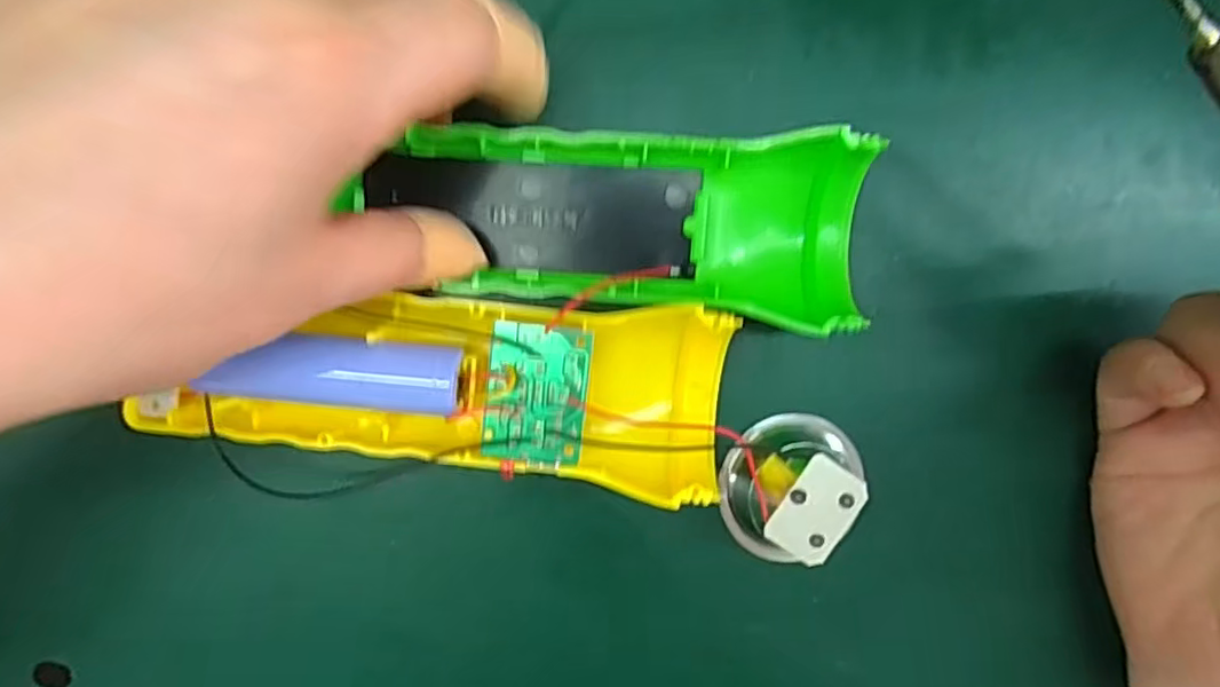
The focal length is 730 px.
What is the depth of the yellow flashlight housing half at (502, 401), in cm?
19.6
